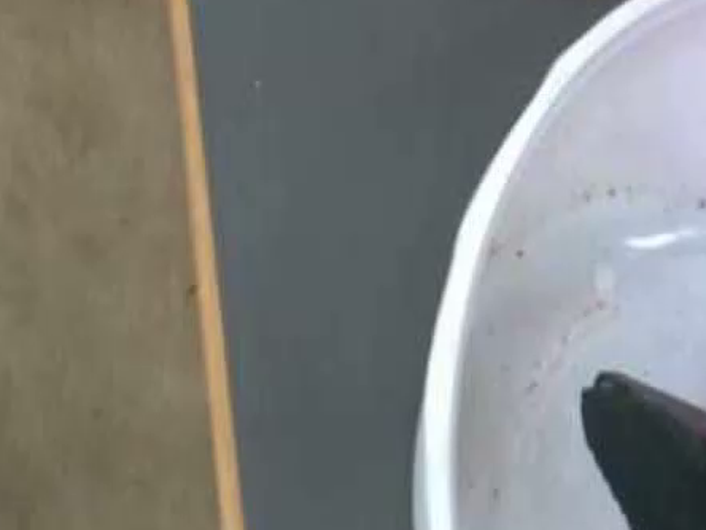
Question: I'm trying to figure out how much farther back point <131, 521> is than point <312, 244>. Any idea?
Answer: around 0.708 m

Question: the depth at point <697, 459>?
Answer: around 0.106 m

Question: Which is closest to the camera between point <252, 226> and point <91, 510>?
Answer: point <252, 226>

Question: Distance between point <312, 244> and point <124, 112> please
Answer: around 0.892 m

Question: What's the camera's distance to point <412, 255>?
Answer: around 0.307 m

